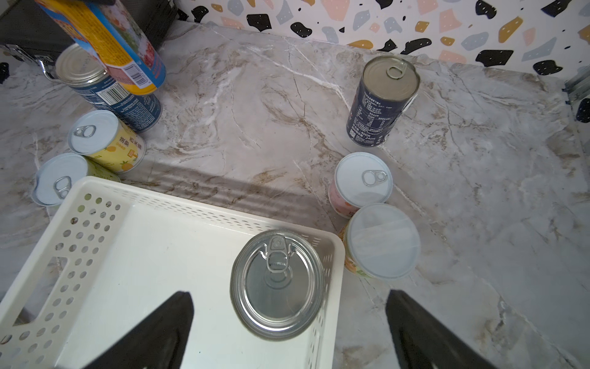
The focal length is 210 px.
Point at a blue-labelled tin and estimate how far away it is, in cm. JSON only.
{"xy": [390, 78], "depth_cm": 27.3}
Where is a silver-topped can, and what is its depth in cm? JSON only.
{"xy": [277, 287], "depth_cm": 18.6}
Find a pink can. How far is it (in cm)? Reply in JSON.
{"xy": [361, 186], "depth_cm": 27.0}
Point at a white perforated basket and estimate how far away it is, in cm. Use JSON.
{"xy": [144, 244], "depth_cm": 30.8}
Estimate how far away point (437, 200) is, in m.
0.322
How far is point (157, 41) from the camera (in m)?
0.447
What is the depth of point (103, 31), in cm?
22.2
